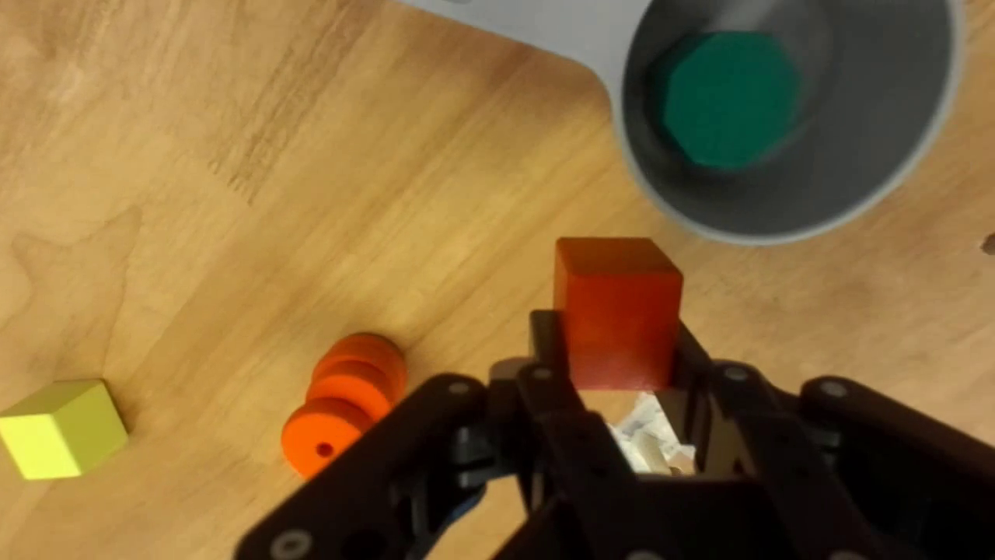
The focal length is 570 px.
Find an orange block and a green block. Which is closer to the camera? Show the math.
Orange block: pixel (622, 318), depth: about 14.2 cm
Green block: pixel (731, 102), depth: about 16.9 cm
Compare the depths: 14.2 < 16.9
Closer: orange block
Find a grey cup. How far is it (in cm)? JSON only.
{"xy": [766, 235], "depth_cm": 16.6}
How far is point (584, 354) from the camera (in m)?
0.146
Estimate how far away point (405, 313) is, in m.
0.247
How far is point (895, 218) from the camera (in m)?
0.218
